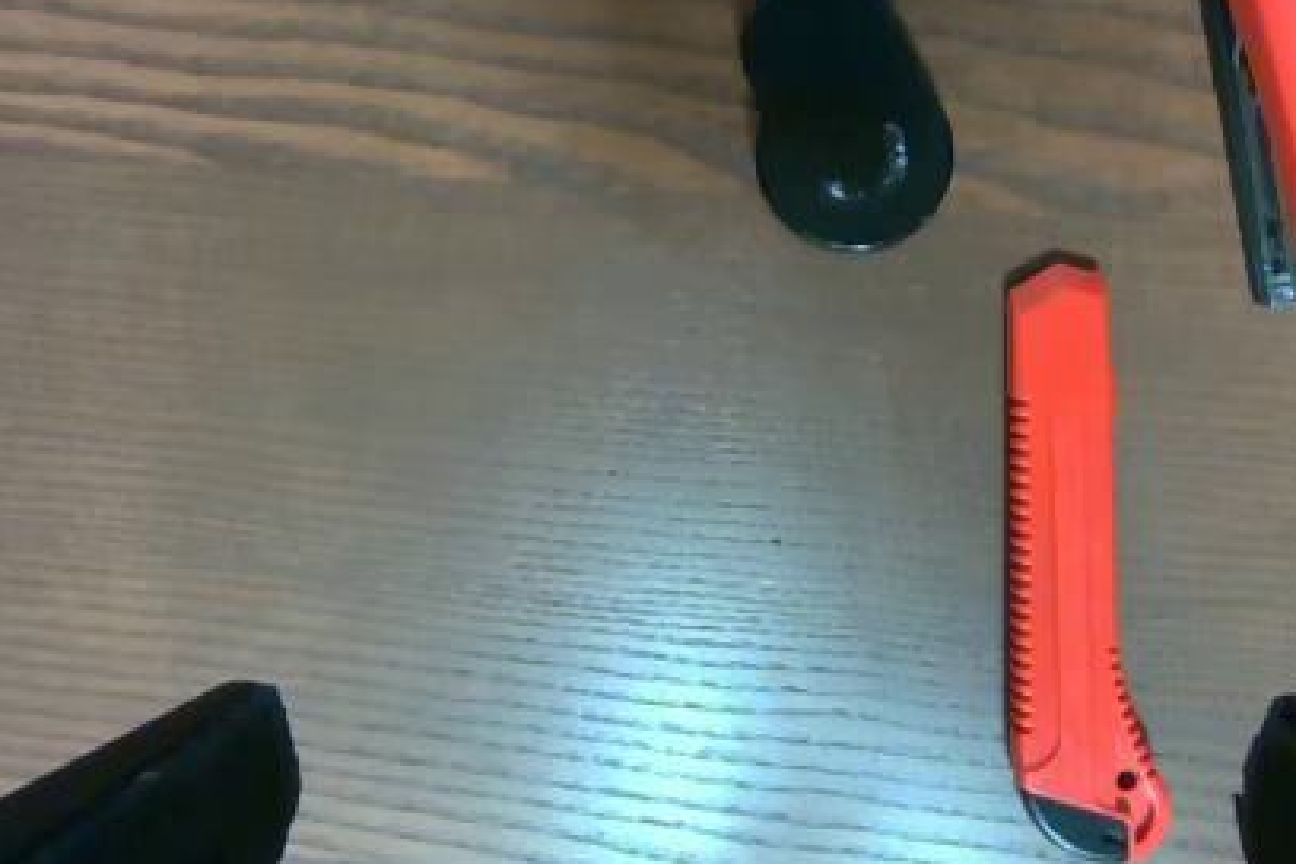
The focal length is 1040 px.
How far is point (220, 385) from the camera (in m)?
0.267
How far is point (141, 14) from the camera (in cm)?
26.1
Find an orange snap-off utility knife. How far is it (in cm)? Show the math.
Pixel: (1091, 779)
Opposite edges: (1029, 280), (1101, 857)
Apparent size = √((1101 − 1029)² + (857 − 280)²) = 581 px
Physical size ≈ 14.4 cm
Depth = focal length × physical size / apparent size = 1040 × 14.4 / 581 = 25.8 cm
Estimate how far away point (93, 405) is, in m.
0.268
